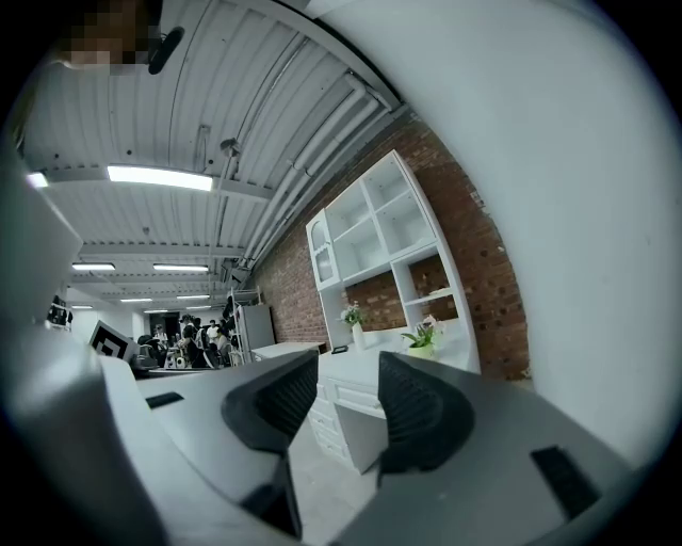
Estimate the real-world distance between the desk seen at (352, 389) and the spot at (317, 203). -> That's roughly 1.956 metres.
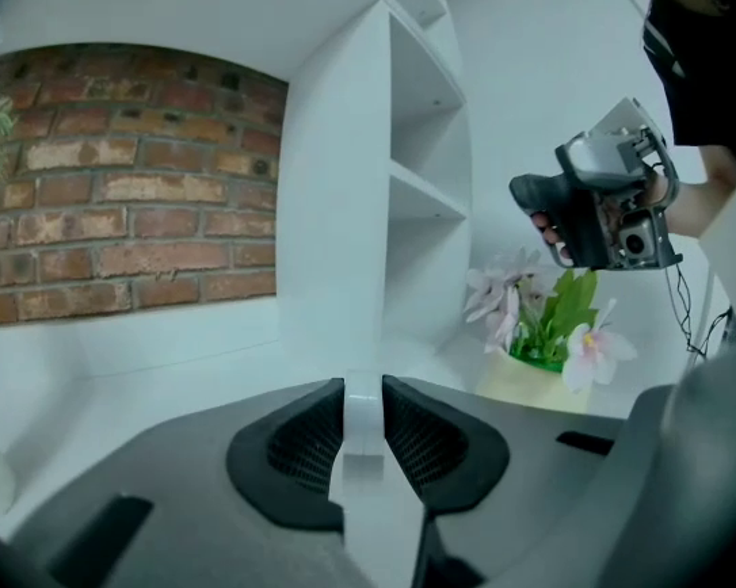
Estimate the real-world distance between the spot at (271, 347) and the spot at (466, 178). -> That's roughly 0.477 metres.
